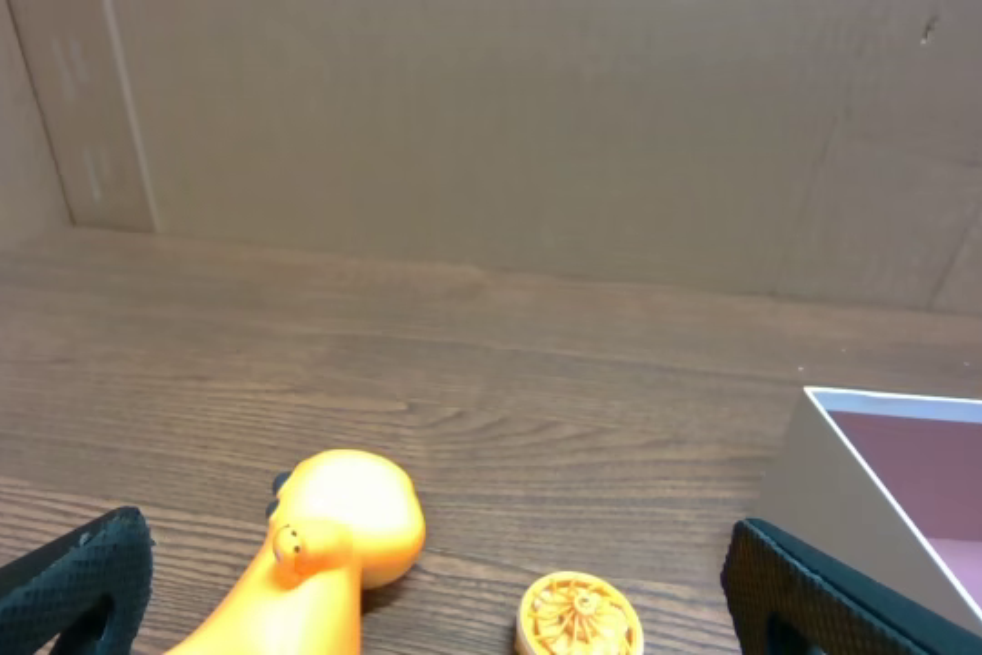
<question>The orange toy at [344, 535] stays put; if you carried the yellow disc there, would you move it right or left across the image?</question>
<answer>Left</answer>
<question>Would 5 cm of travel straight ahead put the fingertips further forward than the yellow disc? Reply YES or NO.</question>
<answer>NO</answer>
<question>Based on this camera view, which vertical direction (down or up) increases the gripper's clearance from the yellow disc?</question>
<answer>Up</answer>
